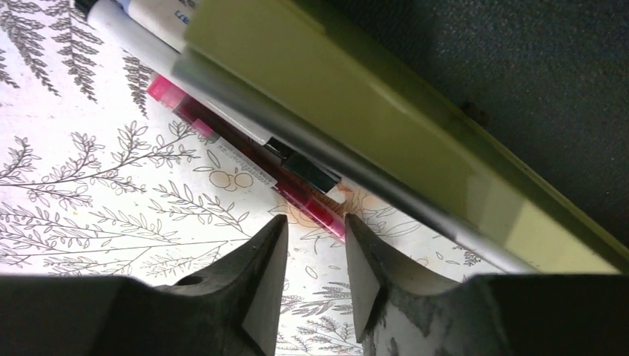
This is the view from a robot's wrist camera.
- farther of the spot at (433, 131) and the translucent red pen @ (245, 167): the translucent red pen @ (245, 167)
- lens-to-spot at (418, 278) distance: 7.4 centimeters
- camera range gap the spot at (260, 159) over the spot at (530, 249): 6.7 centimeters
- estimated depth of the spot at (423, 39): 11.0 centimeters
